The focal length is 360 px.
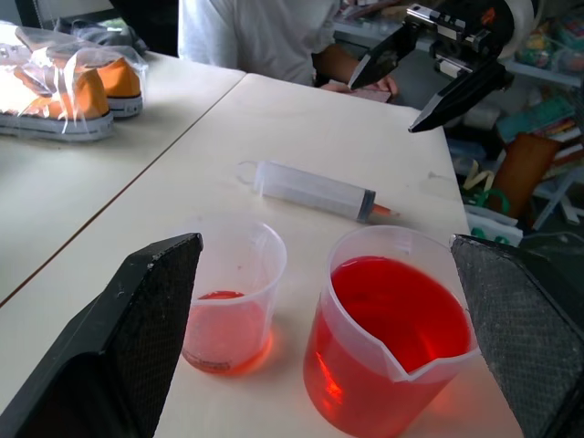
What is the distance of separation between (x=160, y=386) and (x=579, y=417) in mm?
75

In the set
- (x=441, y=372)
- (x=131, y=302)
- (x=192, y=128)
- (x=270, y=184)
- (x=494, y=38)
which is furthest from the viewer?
(x=192, y=128)

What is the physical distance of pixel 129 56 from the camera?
0.489 m

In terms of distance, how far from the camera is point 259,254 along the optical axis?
0.250 meters

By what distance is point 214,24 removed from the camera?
2.746 ft

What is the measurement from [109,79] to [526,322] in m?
0.520

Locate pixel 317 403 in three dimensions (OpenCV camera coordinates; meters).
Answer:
(0.018, 0.116, 0.230)

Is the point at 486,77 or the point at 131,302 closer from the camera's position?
the point at 131,302

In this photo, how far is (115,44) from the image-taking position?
2.032 ft

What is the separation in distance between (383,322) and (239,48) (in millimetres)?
854

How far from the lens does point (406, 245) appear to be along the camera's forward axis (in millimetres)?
233

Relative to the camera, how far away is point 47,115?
1.354 ft

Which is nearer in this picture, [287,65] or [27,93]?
[27,93]

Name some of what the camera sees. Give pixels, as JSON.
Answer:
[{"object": "small clear cup", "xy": [230, 292]}]

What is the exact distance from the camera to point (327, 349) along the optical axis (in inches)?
7.68

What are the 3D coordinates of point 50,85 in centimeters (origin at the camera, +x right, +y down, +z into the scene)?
(-28.0, -16.2, 42.3)

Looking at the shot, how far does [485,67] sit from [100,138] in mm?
412

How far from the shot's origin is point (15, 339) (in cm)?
24.0
